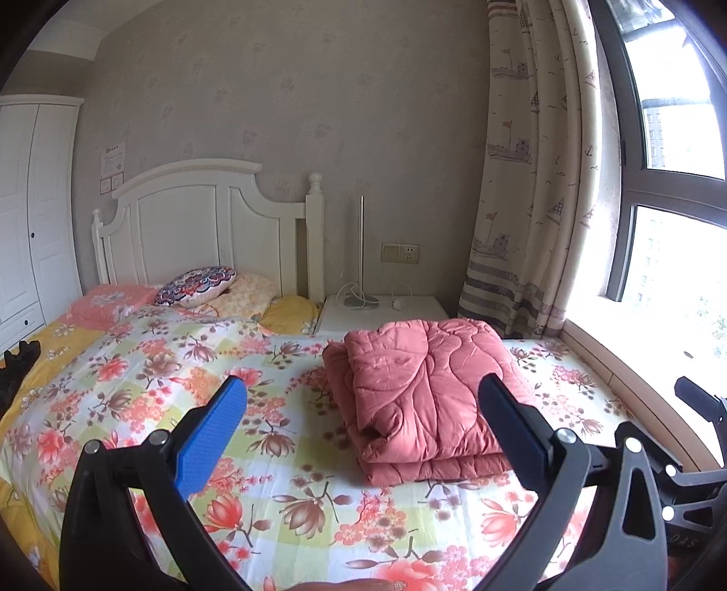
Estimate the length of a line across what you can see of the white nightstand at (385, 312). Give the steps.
Physical size ≈ 49.9 cm
Edges: (320, 315), (444, 311)
Size in the image = √((444 - 320)² + (315 - 311)²) = 124 px
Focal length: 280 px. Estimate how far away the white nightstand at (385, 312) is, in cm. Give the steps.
Depth = focal length × physical size / size in the image = 280 × 49.9 / 124 = 112.7 cm
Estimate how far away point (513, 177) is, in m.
0.79
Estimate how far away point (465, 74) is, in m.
0.90
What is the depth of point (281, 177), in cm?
110.5
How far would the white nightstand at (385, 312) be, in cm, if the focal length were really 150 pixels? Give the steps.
Depth = focal length × physical size / size in the image = 150 × 49.9 / 124 = 60.4 cm
